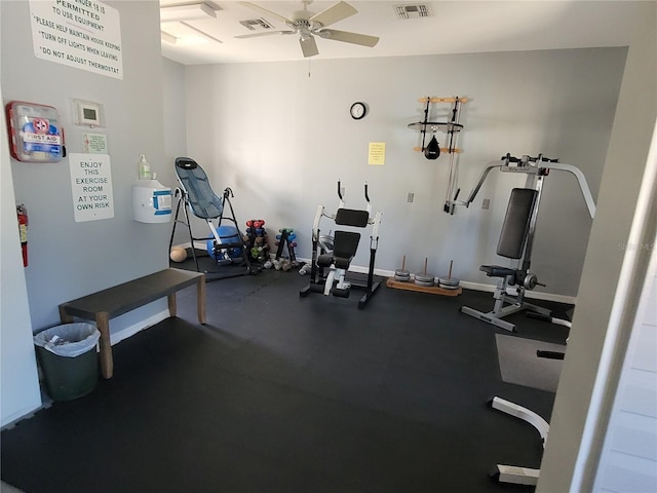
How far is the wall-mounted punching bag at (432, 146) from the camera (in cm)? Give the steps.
Endpoints: (434, 135), (434, 160)
Actual size ≈ 29.2 cm
Apparent size = 160 - 135 = 25 px
Focal length ≈ 360 px
Depth = focal length * actual size / apparent size = 360 * 29.2 / 25 = 420.5 cm
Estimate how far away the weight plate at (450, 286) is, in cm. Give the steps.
Endpoints: (439, 286), (459, 286)
Actual size ≈ 24.2 cm
Apparent size = 459 - 439 = 20 px
Depth = focal length * actual size / apparent size = 360 * 24.2 / 20 = 435.6 cm
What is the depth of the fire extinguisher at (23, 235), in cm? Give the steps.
Endpoints: (20, 204), (27, 266)
Actual size ≈ 34.4 cm
Apparent size = sqrt((27 - 20)^2 + (266 - 204)^2) = 62 px
Depth = focal length * actual size / apparent size = 360 * 34.4 / 62 = 199.7 cm
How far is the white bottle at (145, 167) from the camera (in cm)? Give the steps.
Endpoints: (144, 154), (144, 179)
Actual size ≈ 19.1 cm
Apparent size = 179 - 154 = 25 px
Depth = focal length * actual size / apparent size = 360 * 19.1 / 25 = 275.0 cm
